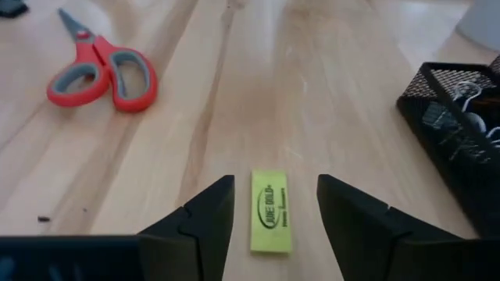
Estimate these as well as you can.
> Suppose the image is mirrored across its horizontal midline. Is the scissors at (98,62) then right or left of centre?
left
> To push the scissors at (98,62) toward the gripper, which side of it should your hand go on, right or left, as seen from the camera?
left
